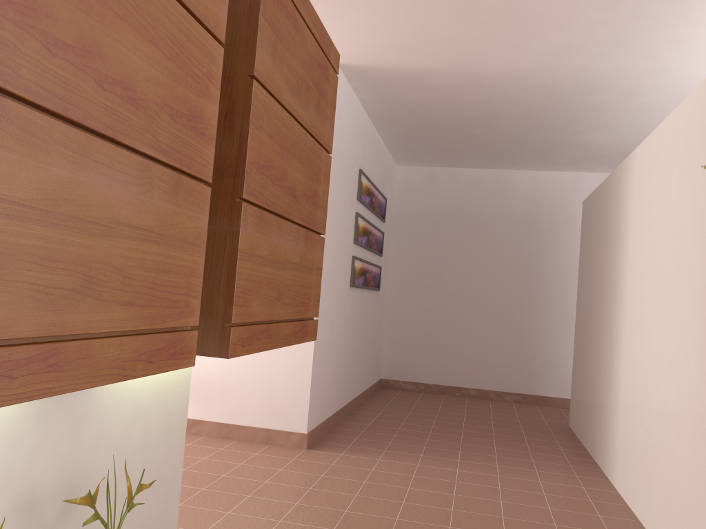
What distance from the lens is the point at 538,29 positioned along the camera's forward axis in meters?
3.29

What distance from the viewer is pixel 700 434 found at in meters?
2.30

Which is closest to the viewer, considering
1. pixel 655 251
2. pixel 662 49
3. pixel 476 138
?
pixel 655 251

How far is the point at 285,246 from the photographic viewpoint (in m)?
2.03

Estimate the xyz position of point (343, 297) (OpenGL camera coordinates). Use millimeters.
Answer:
(-71, -249, -4653)

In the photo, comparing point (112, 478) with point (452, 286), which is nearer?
point (112, 478)

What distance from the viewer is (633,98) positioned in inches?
165

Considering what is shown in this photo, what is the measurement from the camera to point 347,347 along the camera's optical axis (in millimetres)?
4932

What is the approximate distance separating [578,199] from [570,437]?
2.70 meters

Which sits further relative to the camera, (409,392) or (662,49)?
(409,392)

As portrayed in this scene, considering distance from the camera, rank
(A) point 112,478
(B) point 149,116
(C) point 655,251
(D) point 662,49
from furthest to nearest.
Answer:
(D) point 662,49
(C) point 655,251
(A) point 112,478
(B) point 149,116

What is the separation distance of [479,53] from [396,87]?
32.7 inches

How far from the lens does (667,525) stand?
8.55ft

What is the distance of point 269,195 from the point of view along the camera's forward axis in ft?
6.09

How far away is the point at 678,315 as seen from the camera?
2.64 metres

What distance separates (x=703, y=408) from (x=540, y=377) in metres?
4.28

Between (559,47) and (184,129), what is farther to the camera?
(559,47)

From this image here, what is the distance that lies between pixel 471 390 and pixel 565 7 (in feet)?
14.6

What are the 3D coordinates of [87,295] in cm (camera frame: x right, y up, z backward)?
(-45, -5, -103)

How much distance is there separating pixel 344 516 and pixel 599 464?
2110 mm

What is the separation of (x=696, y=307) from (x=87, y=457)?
2.26 m

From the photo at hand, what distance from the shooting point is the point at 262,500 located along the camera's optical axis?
113 inches

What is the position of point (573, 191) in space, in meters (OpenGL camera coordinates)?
(2.35, 0.78, -6.52)
